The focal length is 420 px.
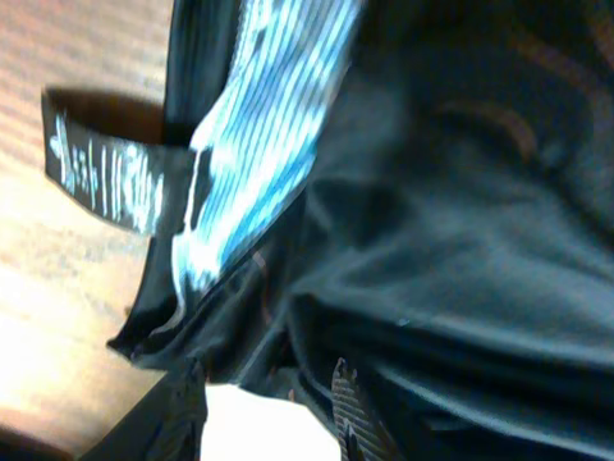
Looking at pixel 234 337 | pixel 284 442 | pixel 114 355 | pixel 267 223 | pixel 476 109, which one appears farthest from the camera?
pixel 284 442

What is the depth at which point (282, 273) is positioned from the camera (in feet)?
0.460

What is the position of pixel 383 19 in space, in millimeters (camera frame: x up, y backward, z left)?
(49, -98, -17)

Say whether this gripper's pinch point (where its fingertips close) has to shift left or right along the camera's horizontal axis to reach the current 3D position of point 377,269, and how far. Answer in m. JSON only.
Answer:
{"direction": "right", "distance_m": 0.032}

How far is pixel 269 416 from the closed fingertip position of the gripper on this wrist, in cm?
10.8

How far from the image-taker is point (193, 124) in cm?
11.3

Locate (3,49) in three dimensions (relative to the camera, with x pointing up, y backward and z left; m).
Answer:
(0.050, -0.107, 0.084)

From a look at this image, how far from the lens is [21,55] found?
108mm

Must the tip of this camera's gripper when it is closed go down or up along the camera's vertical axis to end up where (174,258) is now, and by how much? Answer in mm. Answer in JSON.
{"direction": "up", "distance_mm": 25}

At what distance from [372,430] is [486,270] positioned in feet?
0.279

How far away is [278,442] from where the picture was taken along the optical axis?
201 millimetres

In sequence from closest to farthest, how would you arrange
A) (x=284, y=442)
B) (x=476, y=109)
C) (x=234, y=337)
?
(x=476, y=109)
(x=234, y=337)
(x=284, y=442)

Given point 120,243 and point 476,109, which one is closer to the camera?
point 476,109

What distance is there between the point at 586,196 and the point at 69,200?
156 mm

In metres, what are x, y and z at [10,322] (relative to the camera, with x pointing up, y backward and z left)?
(-0.041, -0.173, 0.132)

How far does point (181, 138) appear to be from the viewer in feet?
0.378

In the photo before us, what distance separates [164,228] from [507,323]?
4.62 inches

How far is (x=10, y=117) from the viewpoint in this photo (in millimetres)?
118

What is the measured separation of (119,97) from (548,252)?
0.131 m

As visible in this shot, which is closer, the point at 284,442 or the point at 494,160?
the point at 494,160

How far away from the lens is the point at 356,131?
0.114m

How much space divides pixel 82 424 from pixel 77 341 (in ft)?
0.239

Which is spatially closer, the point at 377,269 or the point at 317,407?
the point at 377,269

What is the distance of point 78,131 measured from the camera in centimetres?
11.5

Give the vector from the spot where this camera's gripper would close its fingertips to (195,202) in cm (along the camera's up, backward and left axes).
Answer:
(4.2, -3.0, 2.5)

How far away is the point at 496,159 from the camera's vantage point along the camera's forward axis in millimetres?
115

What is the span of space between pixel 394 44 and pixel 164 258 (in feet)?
0.313
